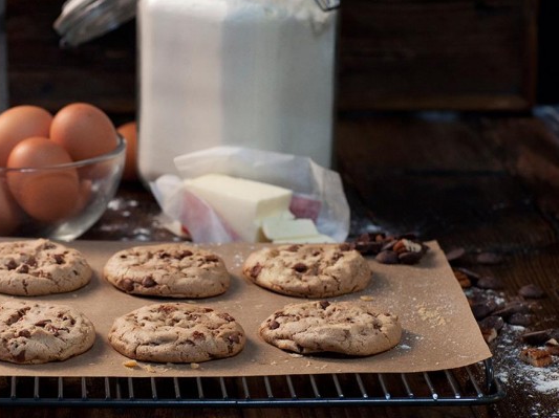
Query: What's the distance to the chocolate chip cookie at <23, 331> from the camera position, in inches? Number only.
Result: 37.6
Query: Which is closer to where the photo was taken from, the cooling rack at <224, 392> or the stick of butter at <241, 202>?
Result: cooling rack
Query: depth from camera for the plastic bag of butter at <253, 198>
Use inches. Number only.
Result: 45.5
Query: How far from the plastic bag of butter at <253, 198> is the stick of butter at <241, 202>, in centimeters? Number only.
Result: 0.9
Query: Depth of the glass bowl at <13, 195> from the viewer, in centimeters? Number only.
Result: 113.9
